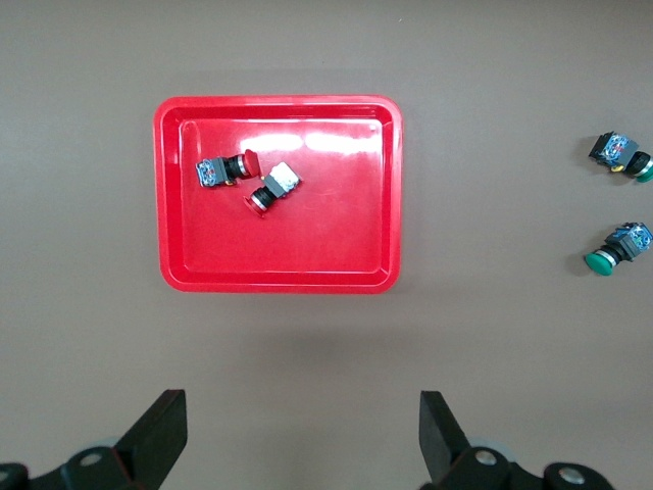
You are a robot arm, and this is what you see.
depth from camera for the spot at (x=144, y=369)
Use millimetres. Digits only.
597
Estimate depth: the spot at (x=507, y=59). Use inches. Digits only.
21
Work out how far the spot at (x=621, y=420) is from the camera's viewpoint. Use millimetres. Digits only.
581
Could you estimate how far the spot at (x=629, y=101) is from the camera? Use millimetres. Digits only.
525
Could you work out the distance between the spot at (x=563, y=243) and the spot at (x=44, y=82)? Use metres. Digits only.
0.76
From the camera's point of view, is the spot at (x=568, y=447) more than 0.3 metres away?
yes
